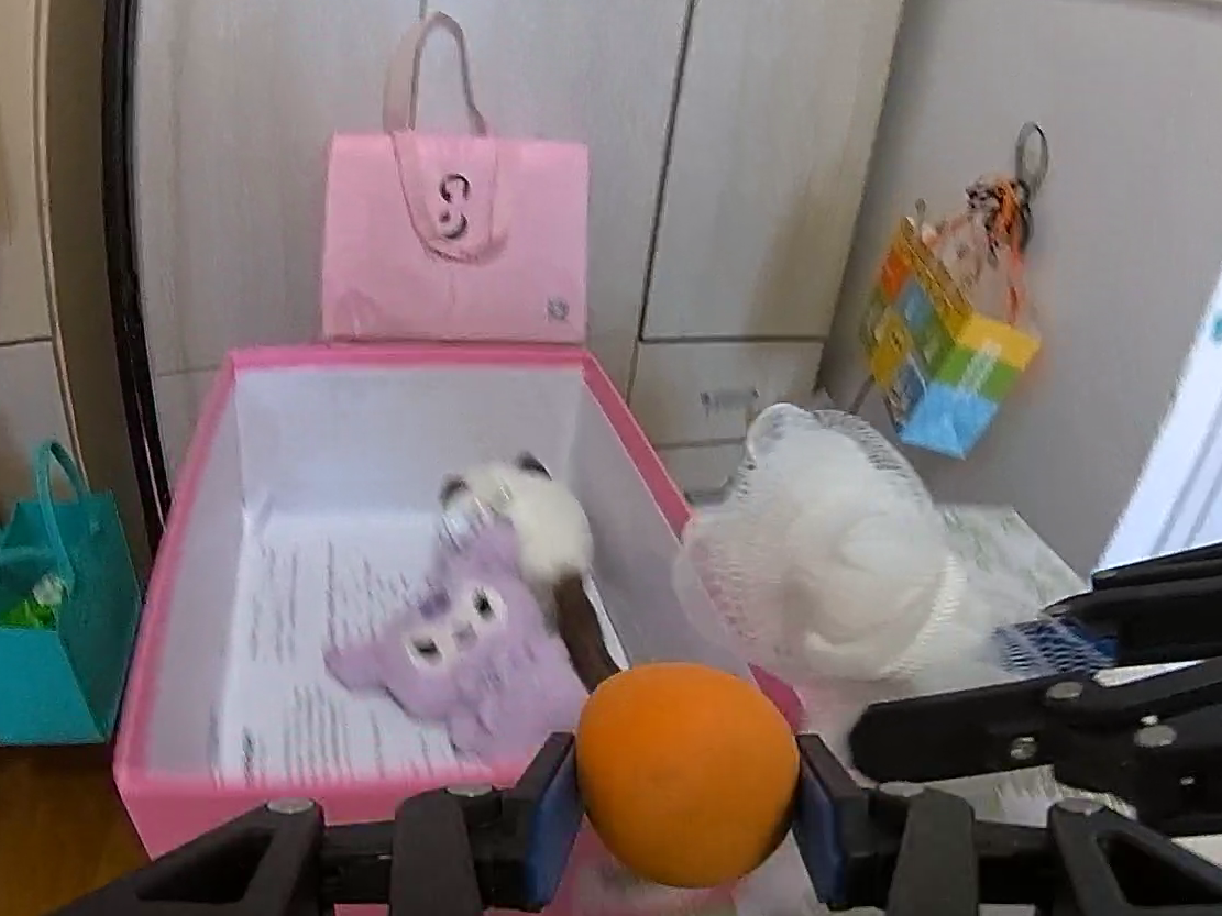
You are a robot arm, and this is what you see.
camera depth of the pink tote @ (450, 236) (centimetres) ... 87
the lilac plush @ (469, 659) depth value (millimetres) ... 338
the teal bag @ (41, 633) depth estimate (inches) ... 27
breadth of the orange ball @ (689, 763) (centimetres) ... 4
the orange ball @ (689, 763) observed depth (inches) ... 5
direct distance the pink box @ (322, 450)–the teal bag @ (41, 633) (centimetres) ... 58
